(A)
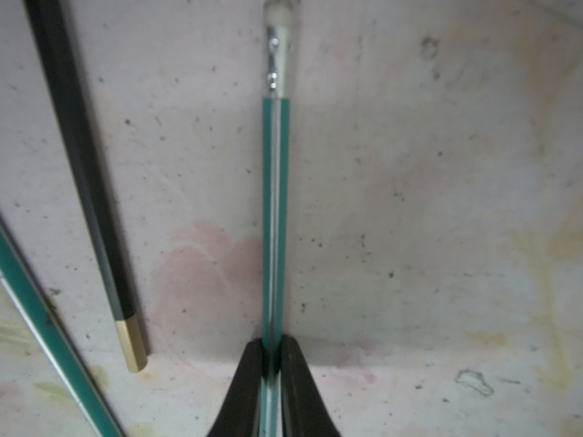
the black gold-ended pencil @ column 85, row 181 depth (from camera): 7 centimetres.
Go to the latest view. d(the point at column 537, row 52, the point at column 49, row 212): 15 centimetres.
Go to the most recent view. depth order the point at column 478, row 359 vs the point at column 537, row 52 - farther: The point at column 478, row 359.
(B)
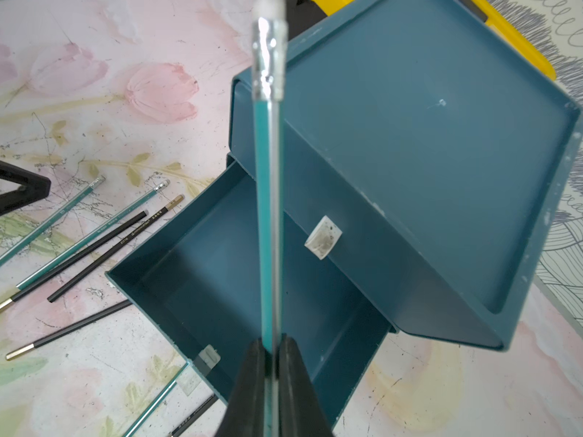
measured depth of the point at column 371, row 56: 17 centimetres.
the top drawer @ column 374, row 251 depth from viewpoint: 15 centimetres.
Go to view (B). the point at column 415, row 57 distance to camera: 18 centimetres.
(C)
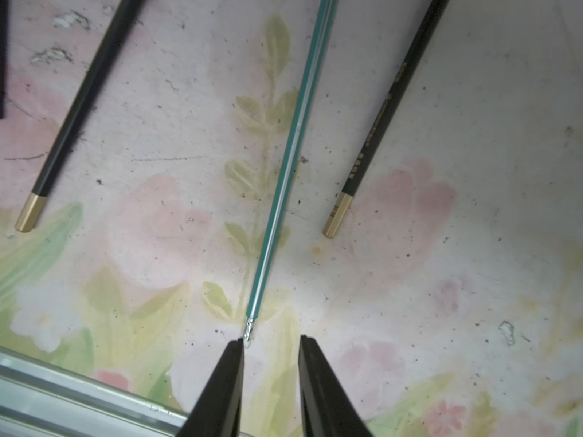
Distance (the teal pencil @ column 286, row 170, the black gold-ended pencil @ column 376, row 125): 5 centimetres.
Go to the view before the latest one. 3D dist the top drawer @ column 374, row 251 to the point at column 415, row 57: 13 centimetres.
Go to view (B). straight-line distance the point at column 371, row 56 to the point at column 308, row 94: 6 centimetres.
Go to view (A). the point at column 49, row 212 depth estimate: 8 centimetres.
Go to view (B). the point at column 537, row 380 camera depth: 40 centimetres.
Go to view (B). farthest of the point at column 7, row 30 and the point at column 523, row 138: The point at column 7, row 30.
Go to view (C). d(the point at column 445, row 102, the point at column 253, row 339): 17 centimetres.
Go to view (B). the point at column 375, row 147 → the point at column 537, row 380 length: 48 centimetres.
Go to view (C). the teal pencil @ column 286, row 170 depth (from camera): 13 centimetres.
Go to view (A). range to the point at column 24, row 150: 7 centimetres.
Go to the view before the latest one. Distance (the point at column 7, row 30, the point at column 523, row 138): 63 centimetres.
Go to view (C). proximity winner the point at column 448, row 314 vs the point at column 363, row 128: The point at column 363, row 128.
